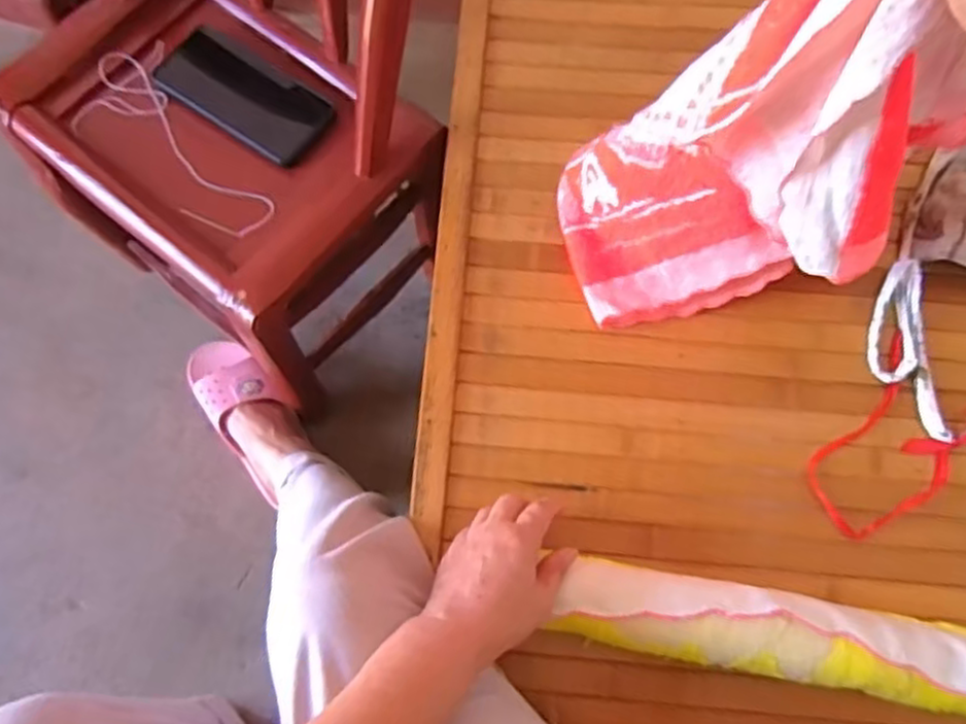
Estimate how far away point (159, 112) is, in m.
0.676
